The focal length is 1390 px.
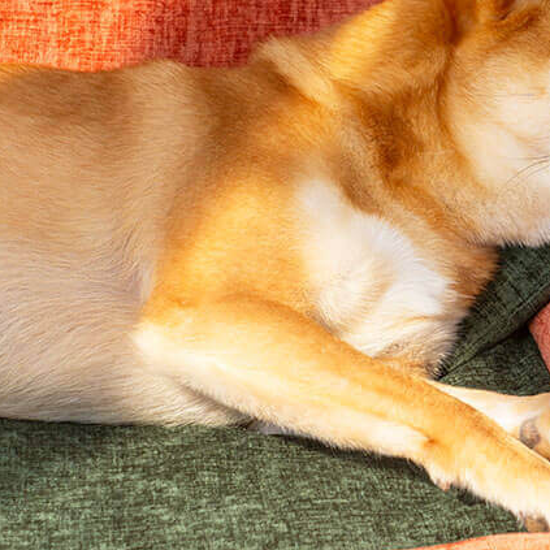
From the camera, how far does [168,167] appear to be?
73.1 inches

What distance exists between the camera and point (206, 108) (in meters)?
1.93

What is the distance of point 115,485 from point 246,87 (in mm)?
611

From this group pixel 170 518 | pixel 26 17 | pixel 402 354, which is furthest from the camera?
pixel 26 17

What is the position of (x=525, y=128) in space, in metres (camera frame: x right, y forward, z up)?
(0.34, 1.87, 0.20)

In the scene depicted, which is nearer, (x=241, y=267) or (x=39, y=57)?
(x=241, y=267)

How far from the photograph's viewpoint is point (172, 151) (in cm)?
187

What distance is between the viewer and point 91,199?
1.84 metres

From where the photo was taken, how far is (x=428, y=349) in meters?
1.94

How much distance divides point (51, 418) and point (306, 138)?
0.50 meters

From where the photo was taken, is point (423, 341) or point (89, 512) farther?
point (423, 341)

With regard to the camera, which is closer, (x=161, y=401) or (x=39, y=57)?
(x=161, y=401)

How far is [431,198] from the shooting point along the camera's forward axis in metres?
1.93

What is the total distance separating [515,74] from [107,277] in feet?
2.02

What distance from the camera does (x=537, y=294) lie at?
2.01 m

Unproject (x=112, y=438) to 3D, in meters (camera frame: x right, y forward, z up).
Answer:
(-0.21, 1.82, -0.21)

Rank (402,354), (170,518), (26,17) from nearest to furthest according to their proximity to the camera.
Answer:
(170,518)
(402,354)
(26,17)

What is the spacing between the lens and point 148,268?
182 cm

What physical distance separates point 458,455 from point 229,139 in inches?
21.4

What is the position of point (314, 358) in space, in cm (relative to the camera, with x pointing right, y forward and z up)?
(5, 168, -10)

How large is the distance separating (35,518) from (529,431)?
0.62 metres

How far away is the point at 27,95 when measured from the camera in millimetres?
1919

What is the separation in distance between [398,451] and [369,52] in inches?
23.9
